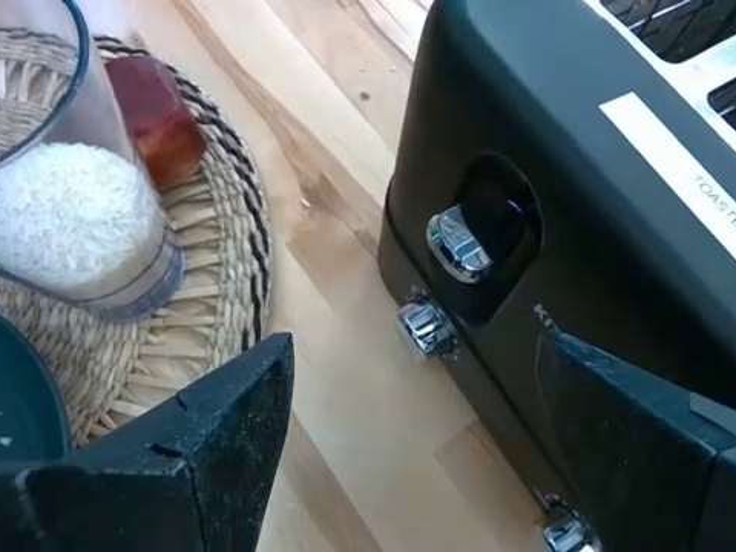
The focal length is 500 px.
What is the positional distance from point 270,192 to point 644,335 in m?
0.23

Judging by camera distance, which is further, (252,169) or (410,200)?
(252,169)

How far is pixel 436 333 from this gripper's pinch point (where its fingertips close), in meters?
0.11

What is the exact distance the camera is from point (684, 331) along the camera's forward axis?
102mm

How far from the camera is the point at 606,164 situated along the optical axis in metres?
0.11

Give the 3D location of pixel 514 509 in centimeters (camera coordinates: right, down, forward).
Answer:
(6.9, 11.0, 23.3)

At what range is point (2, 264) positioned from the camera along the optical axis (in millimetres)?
167

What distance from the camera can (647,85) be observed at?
121 millimetres

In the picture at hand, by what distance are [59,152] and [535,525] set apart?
0.792 feet

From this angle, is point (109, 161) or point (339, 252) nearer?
point (109, 161)

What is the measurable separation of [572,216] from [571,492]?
4.49 inches

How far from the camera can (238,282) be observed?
0.27 m

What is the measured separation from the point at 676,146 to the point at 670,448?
76 millimetres

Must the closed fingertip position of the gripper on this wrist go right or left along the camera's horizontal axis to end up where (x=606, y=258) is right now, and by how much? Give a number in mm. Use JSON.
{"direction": "right", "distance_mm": 40}

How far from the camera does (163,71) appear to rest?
0.26 metres

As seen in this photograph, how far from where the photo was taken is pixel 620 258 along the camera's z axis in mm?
108

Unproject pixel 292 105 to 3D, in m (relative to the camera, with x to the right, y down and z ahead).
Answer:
(-0.049, -0.110, 0.321)

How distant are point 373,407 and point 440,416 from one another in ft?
0.11

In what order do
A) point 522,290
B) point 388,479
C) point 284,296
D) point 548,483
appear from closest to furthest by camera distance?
point 522,290 → point 548,483 → point 388,479 → point 284,296

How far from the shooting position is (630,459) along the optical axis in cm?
7.7

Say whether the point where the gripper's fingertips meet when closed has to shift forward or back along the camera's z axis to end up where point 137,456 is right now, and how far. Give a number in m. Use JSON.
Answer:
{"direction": "back", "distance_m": 0.050}

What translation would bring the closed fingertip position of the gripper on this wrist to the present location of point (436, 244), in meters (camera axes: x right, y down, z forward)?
(0.007, -0.027, 0.035)

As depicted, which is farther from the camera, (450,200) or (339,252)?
(339,252)

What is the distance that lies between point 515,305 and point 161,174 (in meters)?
0.20

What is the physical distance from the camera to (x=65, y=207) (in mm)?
160

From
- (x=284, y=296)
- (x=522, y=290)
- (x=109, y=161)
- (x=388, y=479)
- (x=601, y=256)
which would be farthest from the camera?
(x=284, y=296)

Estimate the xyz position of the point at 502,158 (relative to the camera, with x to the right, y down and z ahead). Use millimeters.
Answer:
(34, -30, 126)
